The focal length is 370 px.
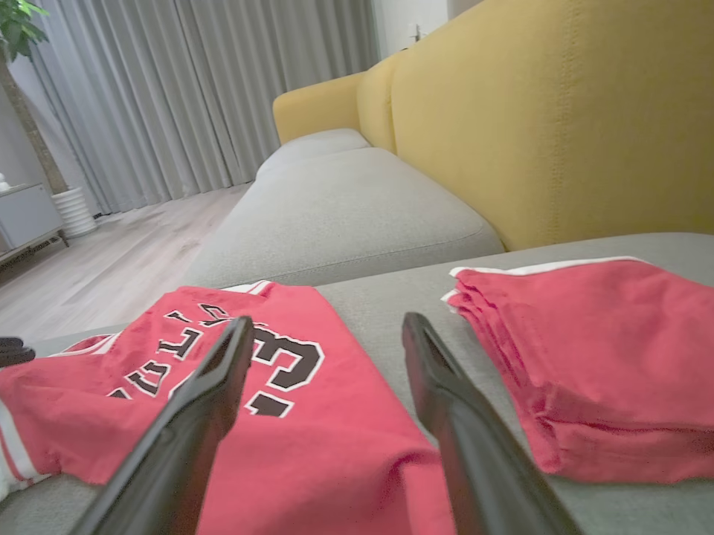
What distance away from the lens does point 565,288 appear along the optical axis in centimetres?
25.4

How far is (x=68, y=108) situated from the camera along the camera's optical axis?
3188 millimetres

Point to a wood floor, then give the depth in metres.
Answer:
(129, 267), 1.858 metres

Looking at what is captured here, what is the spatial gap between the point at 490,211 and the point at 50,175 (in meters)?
3.41

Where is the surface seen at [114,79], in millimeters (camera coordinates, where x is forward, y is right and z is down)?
(3168, -2147, -1671)

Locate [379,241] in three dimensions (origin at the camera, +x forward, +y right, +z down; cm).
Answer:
(59.8, 3.5, -4.0)

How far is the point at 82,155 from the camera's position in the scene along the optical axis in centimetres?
334.9

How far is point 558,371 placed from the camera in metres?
0.19

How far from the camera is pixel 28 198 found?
7.590 feet

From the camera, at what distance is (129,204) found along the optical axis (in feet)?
11.71

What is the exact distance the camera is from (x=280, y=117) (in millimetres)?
2872

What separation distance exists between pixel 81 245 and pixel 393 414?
10.412 ft

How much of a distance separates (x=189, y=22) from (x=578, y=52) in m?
3.60

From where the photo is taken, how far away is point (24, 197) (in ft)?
7.48

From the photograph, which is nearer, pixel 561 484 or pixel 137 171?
pixel 561 484

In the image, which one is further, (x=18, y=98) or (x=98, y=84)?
(x=98, y=84)

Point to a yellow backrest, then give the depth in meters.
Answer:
(553, 127), 0.507 meters

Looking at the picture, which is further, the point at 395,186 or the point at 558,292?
the point at 395,186

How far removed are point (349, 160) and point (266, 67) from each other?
2.63 meters
